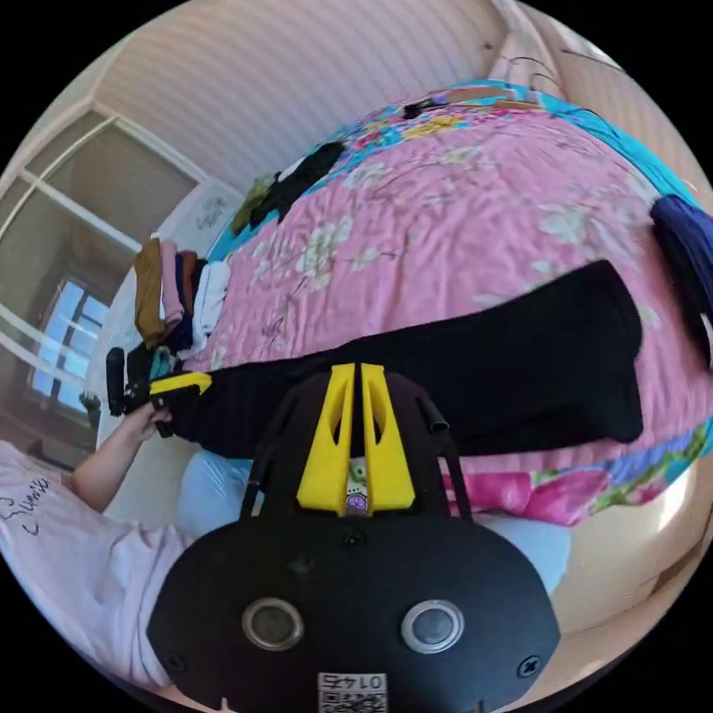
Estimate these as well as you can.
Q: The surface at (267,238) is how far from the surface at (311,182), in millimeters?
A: 288 mm
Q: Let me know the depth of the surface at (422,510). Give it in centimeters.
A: 5.3 cm
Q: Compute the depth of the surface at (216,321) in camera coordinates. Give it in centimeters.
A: 62.5 cm
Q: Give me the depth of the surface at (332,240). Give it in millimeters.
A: 403 mm
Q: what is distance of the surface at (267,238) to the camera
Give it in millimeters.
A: 635 mm
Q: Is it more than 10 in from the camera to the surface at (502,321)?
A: no
